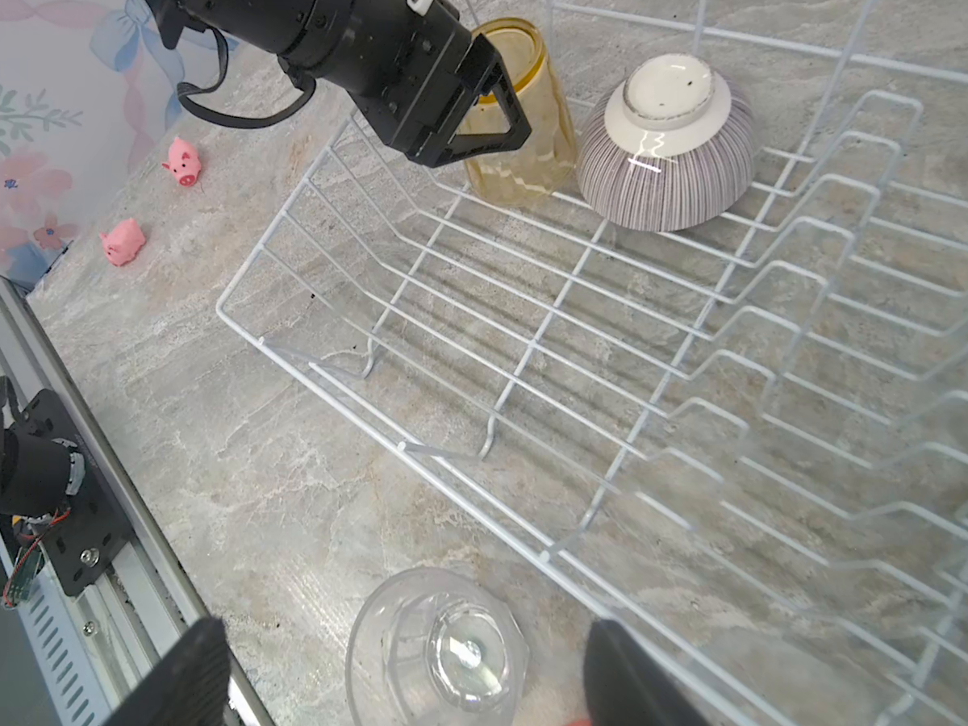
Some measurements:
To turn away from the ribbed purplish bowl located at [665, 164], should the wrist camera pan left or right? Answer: Left.
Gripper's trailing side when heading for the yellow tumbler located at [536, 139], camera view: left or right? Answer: Left.
